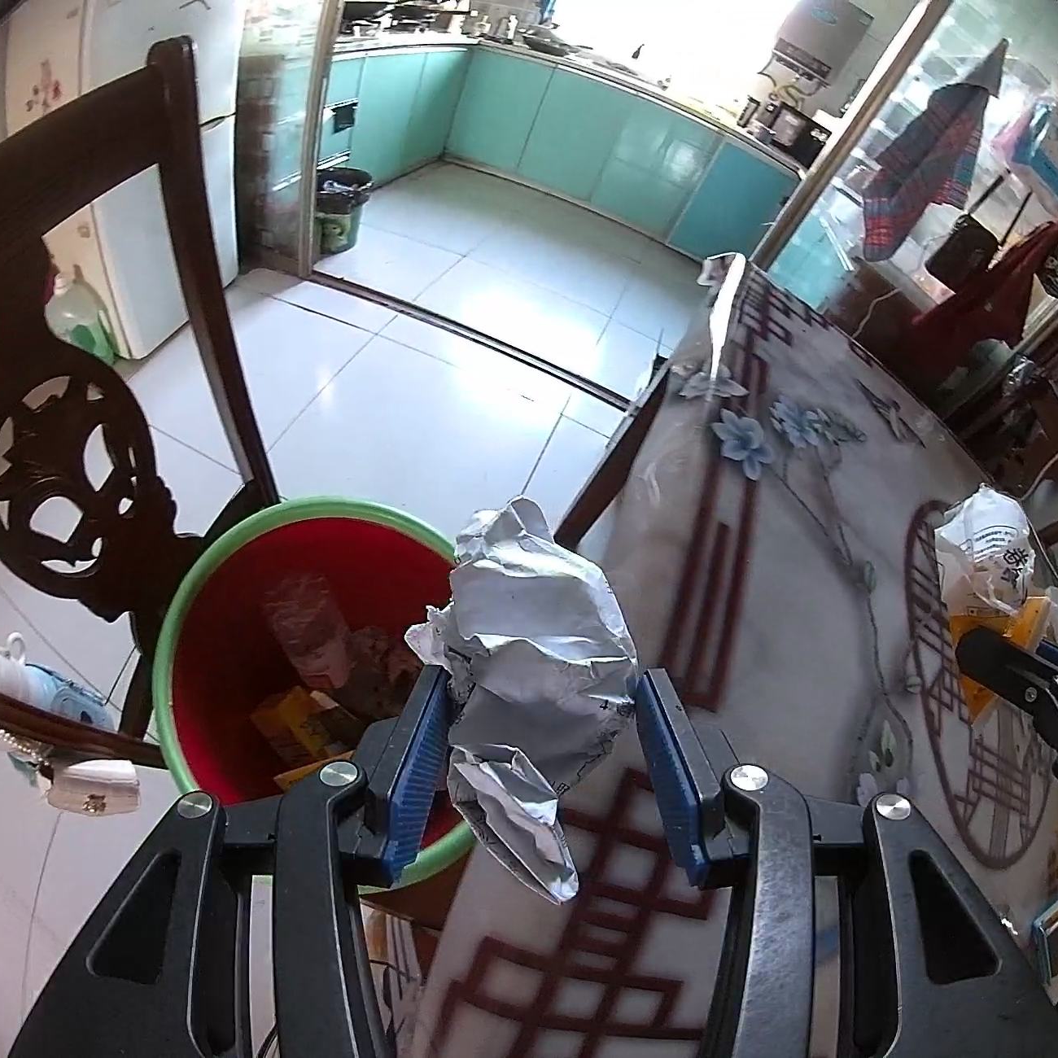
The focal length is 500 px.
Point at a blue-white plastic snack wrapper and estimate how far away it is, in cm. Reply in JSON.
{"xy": [531, 637], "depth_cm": 11.5}
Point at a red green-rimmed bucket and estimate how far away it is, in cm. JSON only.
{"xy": [386, 567], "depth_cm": 35.0}
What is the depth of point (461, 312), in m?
1.466
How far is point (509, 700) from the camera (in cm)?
10.9
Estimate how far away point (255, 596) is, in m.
0.322
